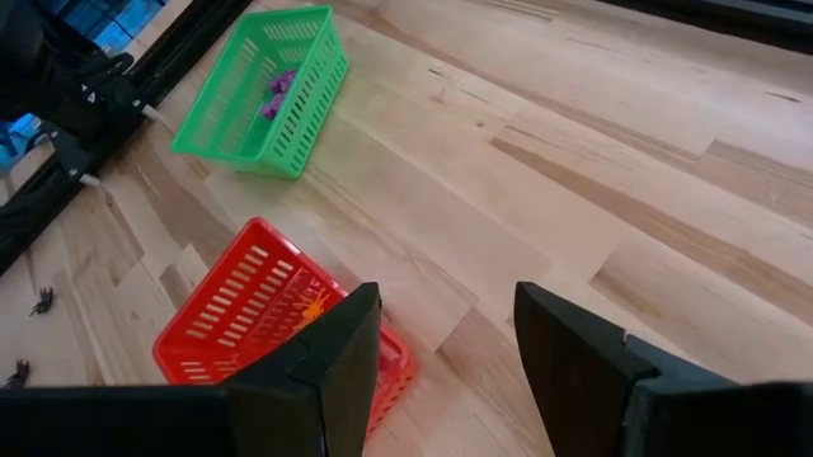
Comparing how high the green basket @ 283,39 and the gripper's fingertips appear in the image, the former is higher.
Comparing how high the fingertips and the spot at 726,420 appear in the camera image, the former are higher.
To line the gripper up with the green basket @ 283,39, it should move 5 inches left and 3 inches up.
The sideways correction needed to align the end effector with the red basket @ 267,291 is 5 inches left.
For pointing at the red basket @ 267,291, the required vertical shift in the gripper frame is down.
